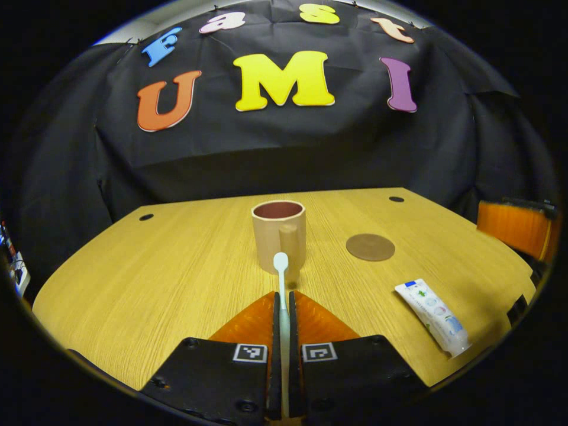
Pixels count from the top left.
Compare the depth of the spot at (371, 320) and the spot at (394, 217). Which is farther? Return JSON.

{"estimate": "spot at (394, 217)"}

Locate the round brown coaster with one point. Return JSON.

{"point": [370, 247]}

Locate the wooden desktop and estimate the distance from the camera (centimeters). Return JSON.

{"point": [157, 278], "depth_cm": 24.1}

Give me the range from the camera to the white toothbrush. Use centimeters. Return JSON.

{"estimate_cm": 17.1}

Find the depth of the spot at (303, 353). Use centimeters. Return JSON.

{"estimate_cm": 6.1}

